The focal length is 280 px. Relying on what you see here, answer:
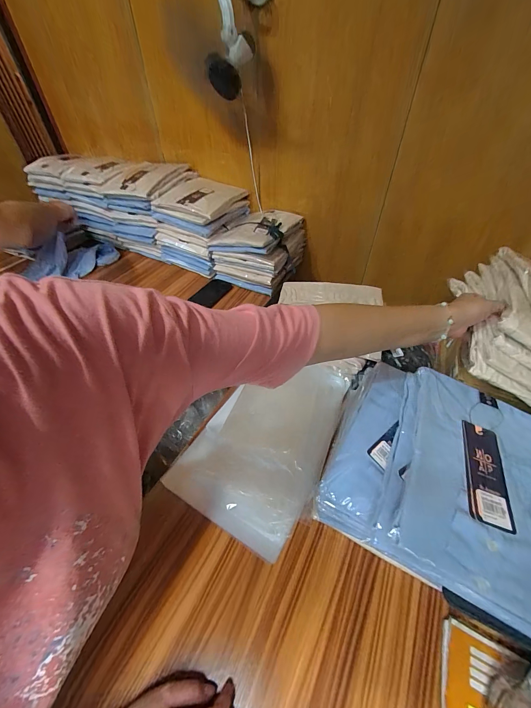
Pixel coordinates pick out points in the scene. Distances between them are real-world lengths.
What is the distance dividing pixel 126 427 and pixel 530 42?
3.209ft

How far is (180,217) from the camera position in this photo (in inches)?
34.59

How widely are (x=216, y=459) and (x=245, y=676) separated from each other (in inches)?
10.54

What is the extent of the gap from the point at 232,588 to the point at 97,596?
249 mm

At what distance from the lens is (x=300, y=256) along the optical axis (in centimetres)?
99.8

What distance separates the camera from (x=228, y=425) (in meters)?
0.554

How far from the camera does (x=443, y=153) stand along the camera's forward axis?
0.756 meters

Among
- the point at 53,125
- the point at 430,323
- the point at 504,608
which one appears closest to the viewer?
the point at 504,608

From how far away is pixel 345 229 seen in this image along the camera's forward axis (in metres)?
1.041

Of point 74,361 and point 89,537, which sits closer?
point 74,361

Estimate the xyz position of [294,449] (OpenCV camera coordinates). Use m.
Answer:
(0.052, 0.169, 0.504)

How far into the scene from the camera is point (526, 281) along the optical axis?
41.9 cm

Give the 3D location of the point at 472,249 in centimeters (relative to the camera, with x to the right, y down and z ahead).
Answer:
(62.9, -31.8, 84.8)

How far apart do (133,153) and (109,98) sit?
7.90 inches

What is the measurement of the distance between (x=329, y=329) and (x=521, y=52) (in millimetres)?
757

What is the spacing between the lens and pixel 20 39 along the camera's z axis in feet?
3.257

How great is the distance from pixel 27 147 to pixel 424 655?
289.0 cm

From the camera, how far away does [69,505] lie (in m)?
0.195

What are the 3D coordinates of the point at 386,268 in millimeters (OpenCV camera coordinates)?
(456, -323, 1051)

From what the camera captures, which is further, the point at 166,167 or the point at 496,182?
the point at 166,167

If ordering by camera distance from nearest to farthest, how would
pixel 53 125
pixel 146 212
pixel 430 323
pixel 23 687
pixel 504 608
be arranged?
1. pixel 23 687
2. pixel 504 608
3. pixel 430 323
4. pixel 146 212
5. pixel 53 125

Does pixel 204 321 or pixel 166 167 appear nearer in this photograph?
pixel 204 321

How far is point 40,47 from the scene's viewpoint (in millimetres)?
985
